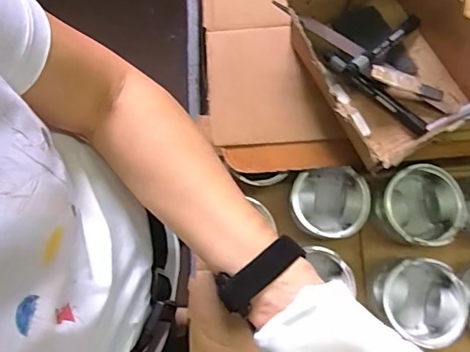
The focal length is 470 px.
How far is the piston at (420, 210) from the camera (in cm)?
58.7
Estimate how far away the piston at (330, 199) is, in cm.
60.3
